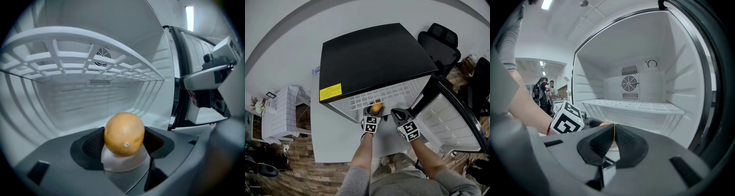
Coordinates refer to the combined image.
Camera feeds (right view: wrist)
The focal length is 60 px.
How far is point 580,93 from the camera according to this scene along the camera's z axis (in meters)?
0.26

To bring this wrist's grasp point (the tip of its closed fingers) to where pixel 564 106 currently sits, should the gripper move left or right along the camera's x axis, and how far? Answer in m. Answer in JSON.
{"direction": "left", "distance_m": 0.104}

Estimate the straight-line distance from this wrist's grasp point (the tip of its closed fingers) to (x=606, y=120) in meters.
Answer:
0.34

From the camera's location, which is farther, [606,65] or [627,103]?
[606,65]

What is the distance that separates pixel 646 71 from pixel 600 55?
236 mm

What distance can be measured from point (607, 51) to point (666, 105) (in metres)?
0.31

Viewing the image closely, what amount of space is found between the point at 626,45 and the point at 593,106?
34.2cm

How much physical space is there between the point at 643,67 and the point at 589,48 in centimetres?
26.7

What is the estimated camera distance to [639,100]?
0.920 ft

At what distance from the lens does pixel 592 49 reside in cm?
19.7

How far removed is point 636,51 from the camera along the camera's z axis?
0.678ft

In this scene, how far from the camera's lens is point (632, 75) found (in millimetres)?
289

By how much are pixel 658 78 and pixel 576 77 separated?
37.5 cm

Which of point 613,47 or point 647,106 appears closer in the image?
point 647,106

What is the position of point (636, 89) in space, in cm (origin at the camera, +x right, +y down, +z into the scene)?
(11.7, -3.7, 28.5)

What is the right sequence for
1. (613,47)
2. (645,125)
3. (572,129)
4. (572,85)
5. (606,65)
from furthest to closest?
(606,65) → (645,125) → (572,85) → (613,47) → (572,129)

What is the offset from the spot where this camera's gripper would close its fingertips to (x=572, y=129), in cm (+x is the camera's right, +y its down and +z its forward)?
(-8.3, 2.0, -0.6)

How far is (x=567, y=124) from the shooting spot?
0.10 m

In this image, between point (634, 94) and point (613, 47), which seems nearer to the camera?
point (613, 47)

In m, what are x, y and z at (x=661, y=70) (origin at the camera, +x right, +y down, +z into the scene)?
(0.219, -0.117, 0.202)

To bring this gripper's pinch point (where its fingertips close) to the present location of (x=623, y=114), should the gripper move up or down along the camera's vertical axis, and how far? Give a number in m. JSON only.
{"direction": "down", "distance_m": 0.055}

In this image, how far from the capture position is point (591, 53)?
0.728ft

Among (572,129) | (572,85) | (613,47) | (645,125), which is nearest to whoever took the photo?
(572,129)

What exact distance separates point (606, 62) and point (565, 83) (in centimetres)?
317.5

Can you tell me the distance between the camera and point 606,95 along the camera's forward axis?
38.9 cm

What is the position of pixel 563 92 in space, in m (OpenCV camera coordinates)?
(-3.203, -0.256, 2.984)

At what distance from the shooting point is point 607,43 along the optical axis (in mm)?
172
